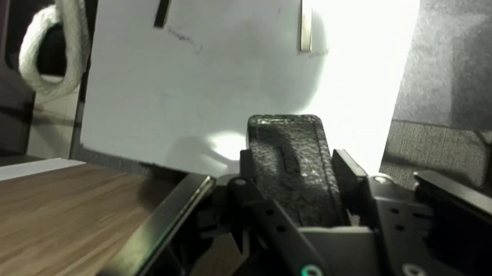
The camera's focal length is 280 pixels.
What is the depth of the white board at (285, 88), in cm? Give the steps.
Physical span ≈ 30.1 cm
Edge pixels: (87, 88), (398, 88)
Apparent span = 398 − 87 = 311 px
Depth = focal length × physical span / apparent span = 280 × 30.1 / 311 = 27.1 cm
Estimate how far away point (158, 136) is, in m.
0.28
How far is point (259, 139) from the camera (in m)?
0.16
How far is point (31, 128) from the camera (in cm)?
127.4
